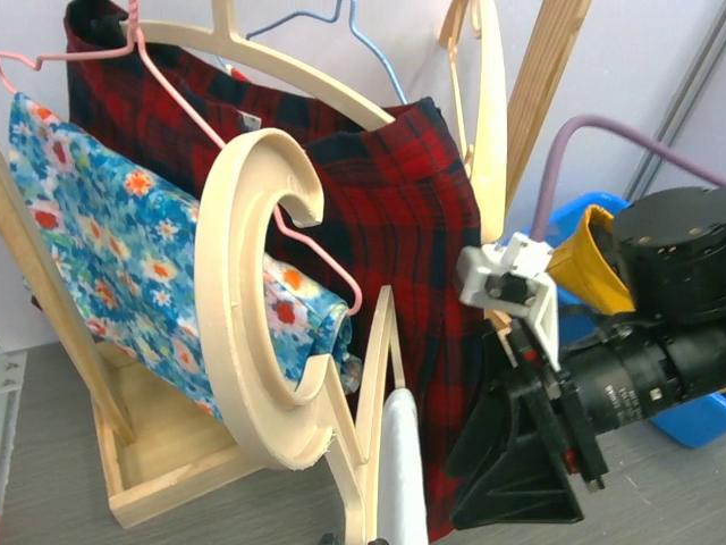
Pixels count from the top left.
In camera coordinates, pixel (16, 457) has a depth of 0.521m.
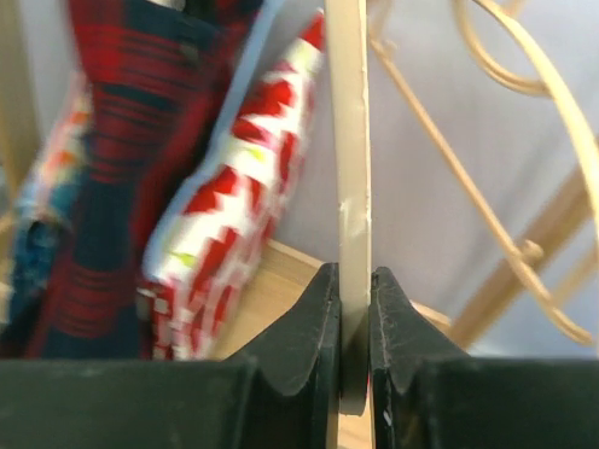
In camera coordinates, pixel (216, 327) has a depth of 0.448m.
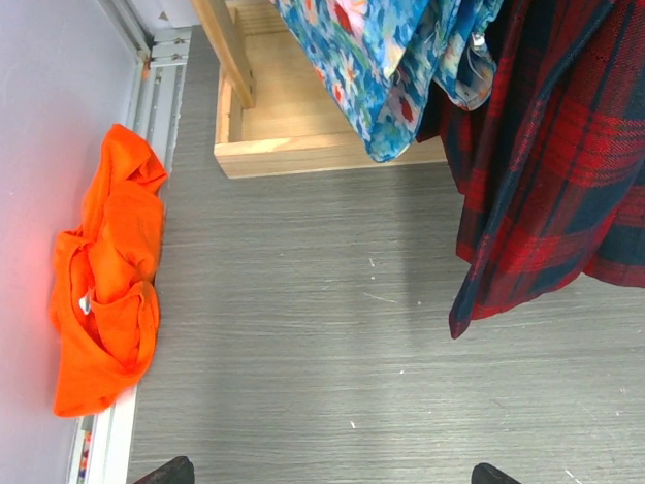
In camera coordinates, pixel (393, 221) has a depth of 0.457m.
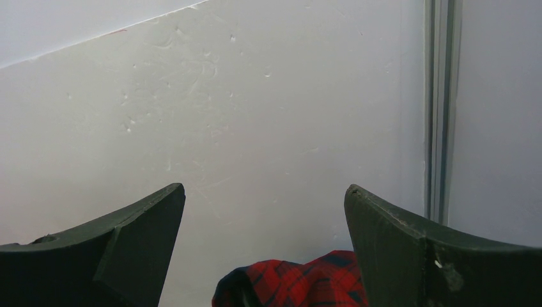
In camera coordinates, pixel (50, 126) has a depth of 0.386m.
